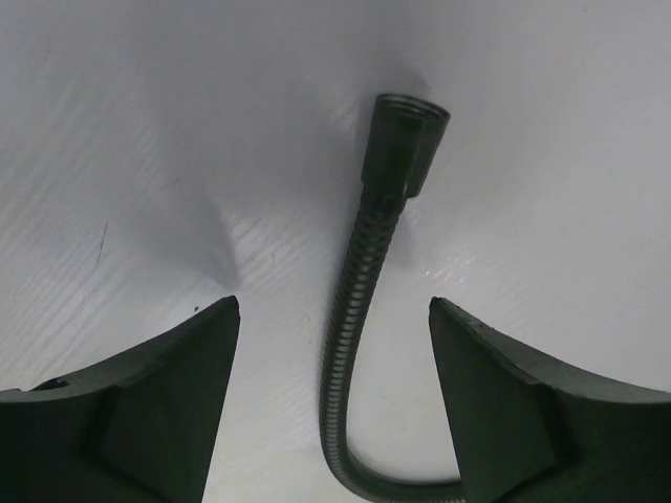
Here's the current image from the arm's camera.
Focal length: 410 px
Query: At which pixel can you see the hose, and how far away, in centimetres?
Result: (356, 294), 15.4 cm
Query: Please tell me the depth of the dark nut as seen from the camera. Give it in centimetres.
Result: 11.4
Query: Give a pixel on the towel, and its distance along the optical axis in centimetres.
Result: No towel in view.
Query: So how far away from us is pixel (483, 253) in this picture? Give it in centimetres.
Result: 16.7
